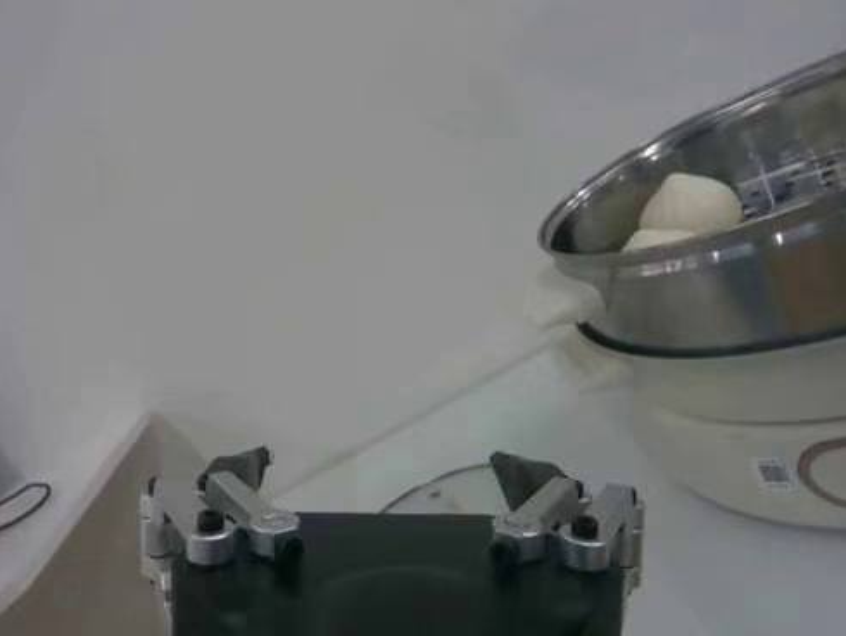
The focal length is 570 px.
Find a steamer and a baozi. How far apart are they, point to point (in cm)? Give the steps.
Steamer: at (738, 260), depth ≈ 29.4 cm
Baozi: at (686, 199), depth ≈ 45.4 cm
Difference across the image ≈ 9.2 cm
Depth difference = 45.4 - 29.4 = 16.0 cm
Straight-line distance = √(difference across the image² + depth difference²) = √(9.2² + 16.0²) = 18.5 cm
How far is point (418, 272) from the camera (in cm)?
72.4
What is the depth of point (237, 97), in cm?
66.6
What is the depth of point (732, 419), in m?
0.353
